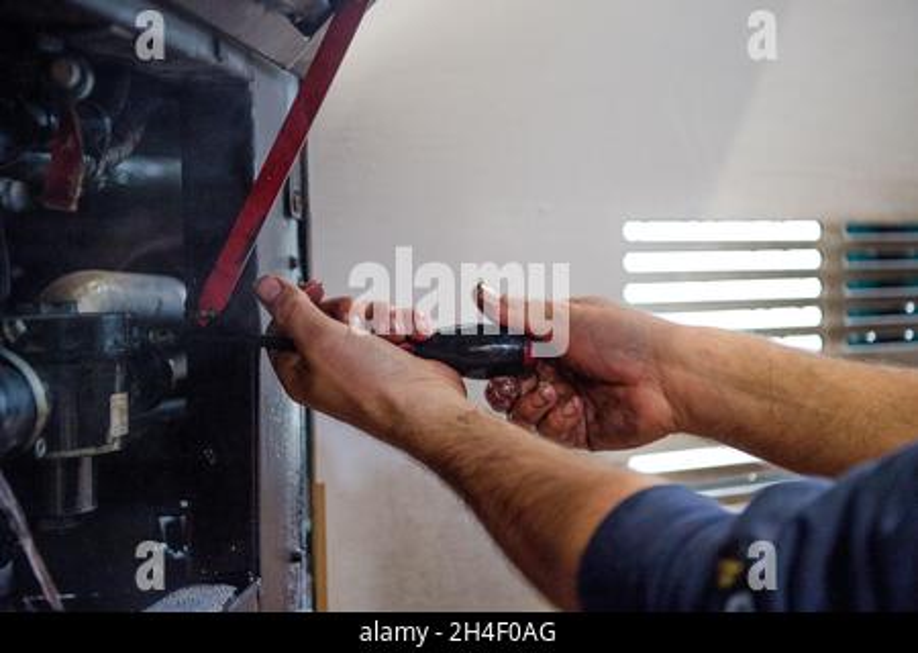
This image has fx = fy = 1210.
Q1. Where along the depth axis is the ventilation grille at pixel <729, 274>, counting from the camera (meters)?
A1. 1.34 m

